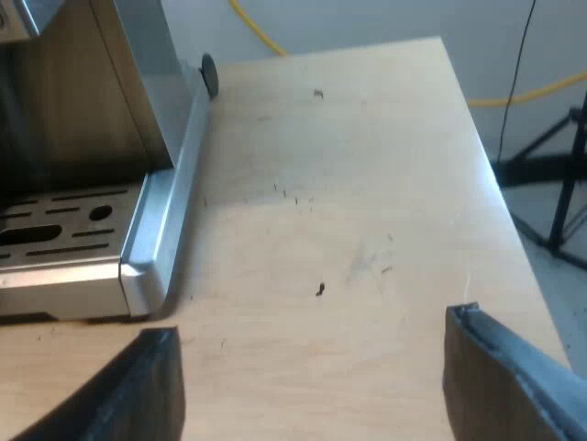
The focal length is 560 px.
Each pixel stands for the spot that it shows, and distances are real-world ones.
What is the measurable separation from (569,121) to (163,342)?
3.996ft

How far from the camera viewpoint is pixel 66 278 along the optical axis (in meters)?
0.416

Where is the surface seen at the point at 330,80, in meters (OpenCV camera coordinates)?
(0.035, -0.182, 0.680)

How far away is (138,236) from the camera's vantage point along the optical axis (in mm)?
438

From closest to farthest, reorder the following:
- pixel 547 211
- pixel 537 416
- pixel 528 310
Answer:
pixel 537 416 → pixel 528 310 → pixel 547 211

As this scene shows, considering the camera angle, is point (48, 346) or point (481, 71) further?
point (481, 71)

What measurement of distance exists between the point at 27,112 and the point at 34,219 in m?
0.087

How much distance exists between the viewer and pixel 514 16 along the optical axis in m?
1.199

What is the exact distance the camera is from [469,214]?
1.602 feet

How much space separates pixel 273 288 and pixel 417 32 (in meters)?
0.945

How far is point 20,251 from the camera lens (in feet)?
1.443

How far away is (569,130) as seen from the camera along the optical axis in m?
1.472

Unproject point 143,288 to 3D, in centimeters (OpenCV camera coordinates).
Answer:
(-11.9, 4.4, 42.1)

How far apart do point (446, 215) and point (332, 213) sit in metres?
0.100

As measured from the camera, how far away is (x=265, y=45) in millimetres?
1239

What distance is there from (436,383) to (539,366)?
304 millimetres

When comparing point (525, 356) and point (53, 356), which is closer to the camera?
point (525, 356)

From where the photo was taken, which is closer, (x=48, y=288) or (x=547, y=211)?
(x=48, y=288)

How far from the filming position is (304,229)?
0.500 m

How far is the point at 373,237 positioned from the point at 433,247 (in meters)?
0.051

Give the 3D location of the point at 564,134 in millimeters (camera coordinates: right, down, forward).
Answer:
(686, -251, 1476)

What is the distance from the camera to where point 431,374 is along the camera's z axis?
0.383m

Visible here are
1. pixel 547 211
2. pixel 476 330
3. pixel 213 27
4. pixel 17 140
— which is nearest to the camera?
pixel 476 330
